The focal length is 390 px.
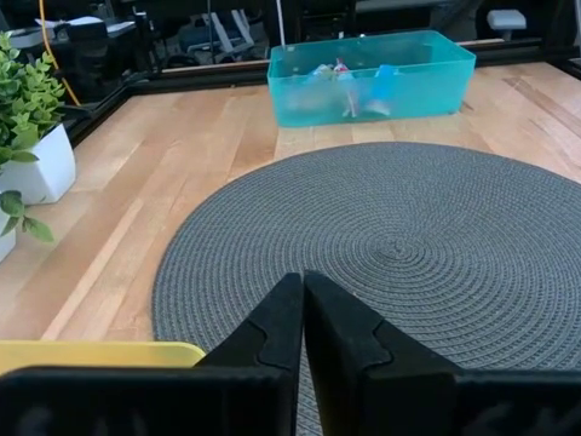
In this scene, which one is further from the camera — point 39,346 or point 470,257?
point 470,257

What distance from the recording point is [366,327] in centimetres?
7.2

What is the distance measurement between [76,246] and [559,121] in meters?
0.540

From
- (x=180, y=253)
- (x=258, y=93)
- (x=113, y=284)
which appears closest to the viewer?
(x=113, y=284)

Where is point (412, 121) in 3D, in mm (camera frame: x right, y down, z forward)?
(154, -123, 510)

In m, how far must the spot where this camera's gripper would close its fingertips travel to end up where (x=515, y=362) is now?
0.176

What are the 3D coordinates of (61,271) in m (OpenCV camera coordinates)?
(-0.194, 0.045, 0.317)

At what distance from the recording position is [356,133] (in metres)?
0.493

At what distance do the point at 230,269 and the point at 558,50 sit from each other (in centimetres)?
65.4

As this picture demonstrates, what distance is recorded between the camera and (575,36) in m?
0.625

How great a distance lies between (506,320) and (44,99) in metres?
0.443

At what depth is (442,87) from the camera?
1.631ft

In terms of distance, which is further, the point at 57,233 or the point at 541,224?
the point at 57,233

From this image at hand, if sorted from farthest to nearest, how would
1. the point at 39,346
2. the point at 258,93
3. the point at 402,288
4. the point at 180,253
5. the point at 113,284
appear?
the point at 258,93
the point at 180,253
the point at 113,284
the point at 402,288
the point at 39,346

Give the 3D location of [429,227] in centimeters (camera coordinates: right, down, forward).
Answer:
(11.3, 0.8, 32.9)

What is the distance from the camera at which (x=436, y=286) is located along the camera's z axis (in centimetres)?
27.4

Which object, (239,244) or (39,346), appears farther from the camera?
(239,244)

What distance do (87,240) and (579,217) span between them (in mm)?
419

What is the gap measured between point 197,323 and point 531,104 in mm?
506

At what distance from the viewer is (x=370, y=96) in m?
0.503

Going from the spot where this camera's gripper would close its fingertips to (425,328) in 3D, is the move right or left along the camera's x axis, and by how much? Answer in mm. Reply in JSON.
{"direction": "right", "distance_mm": 80}

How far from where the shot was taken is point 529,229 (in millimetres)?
316

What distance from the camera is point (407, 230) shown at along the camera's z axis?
327 millimetres

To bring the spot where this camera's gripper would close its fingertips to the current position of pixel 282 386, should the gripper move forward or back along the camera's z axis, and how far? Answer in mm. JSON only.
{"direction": "back", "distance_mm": 74}

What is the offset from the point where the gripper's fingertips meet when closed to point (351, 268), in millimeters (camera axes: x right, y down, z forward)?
(42, 17, 186)

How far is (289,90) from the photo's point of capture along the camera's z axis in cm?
50.0

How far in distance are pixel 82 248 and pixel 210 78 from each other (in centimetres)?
48.1
